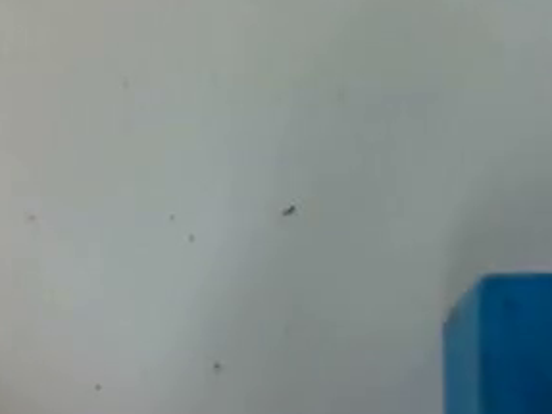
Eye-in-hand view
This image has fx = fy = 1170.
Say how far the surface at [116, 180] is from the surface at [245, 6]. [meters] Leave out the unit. 0.038
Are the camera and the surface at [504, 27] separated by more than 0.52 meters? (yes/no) No
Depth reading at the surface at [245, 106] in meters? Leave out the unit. 0.206
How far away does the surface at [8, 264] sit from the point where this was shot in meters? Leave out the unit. 0.200
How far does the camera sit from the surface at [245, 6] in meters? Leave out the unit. 0.211
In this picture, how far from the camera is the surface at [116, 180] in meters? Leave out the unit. 0.203
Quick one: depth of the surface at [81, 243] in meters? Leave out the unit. 0.201
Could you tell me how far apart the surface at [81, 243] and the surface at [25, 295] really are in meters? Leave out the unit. 0.013
